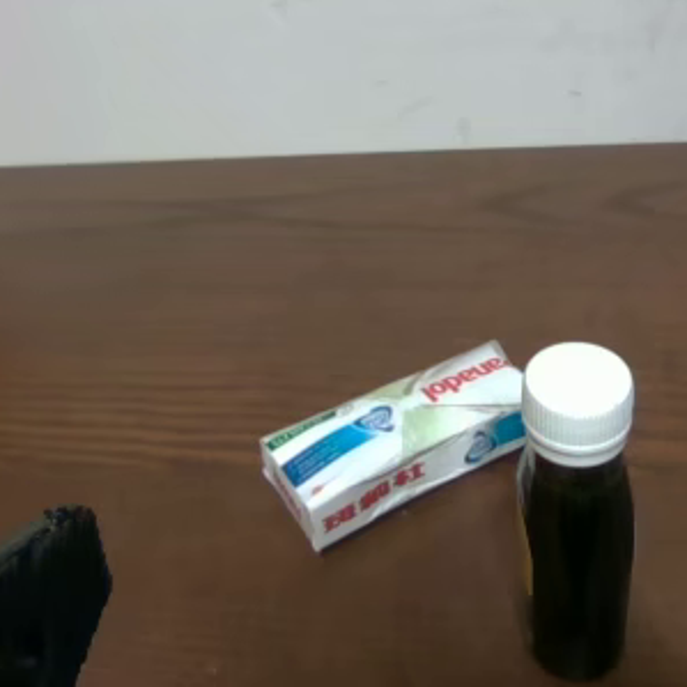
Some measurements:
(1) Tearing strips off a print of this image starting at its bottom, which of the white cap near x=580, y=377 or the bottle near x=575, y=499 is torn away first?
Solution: the bottle
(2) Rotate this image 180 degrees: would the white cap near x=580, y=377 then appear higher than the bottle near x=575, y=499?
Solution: no
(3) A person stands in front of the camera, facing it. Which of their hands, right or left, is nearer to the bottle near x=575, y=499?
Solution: left
